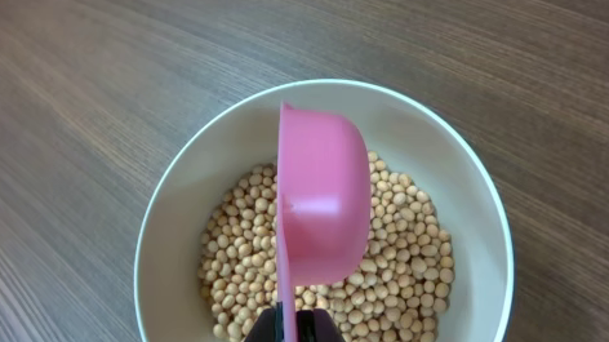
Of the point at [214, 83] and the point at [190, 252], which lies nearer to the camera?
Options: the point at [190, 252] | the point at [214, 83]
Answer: the point at [190, 252]
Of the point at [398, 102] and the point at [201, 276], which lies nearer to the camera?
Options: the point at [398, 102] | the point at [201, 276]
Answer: the point at [398, 102]
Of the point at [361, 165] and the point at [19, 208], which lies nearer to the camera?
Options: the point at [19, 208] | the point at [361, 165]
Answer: the point at [361, 165]
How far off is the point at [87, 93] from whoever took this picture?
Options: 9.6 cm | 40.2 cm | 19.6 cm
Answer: 40.2 cm
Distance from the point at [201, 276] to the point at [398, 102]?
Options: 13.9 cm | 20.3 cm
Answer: 13.9 cm
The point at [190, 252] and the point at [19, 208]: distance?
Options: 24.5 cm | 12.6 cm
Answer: 24.5 cm
